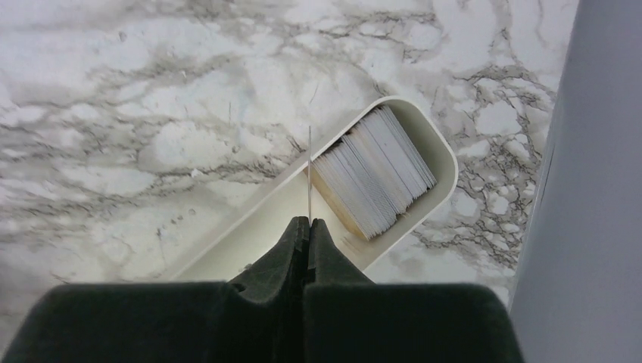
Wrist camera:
| point (x=60, y=110) depth (mm) | 280 |
| estimated depth of point (x=496, y=277) (mm) | 384 |
| point (x=132, y=66) z distance from camera (mm) | 288 |
| point (x=575, y=152)/point (x=624, y=172) closer to camera | point (x=624, y=172) |
| estimated depth of point (x=475, y=212) (mm) | 371 |
| lens-to-point (x=496, y=57) distance (mm) | 360 |
